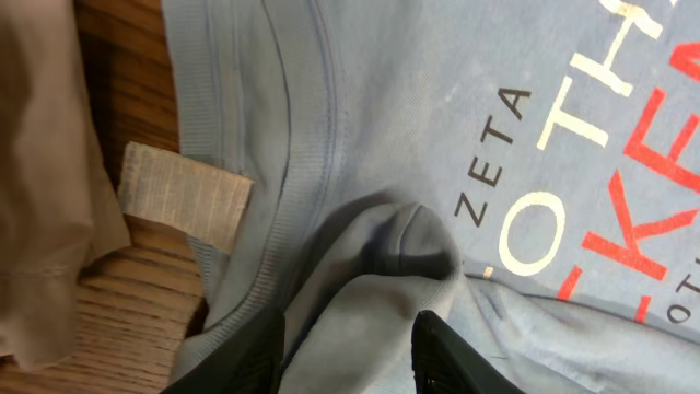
> Left or right of the claw is the beige garment seen at (61, 219)?
left
> I need to point straight at the cloth seen at (501, 111). How much left/right, how much up/down? (Unit: inches)
right 2.5; up 1.6
> wrist camera: gripper needs up or down to point at the beige garment seen at (61, 219)?
up
